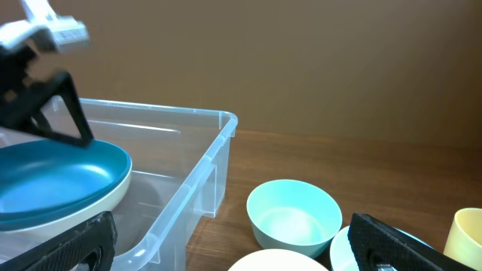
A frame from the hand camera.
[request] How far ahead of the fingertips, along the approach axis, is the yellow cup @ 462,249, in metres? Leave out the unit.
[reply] 0.10
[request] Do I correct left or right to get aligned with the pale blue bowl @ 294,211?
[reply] right
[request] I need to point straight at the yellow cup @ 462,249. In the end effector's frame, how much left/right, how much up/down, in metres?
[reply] right by 0.22 and down by 0.13
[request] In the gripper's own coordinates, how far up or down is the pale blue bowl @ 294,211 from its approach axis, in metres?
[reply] down by 0.18
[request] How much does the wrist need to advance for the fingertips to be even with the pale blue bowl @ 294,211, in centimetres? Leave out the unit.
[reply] 21
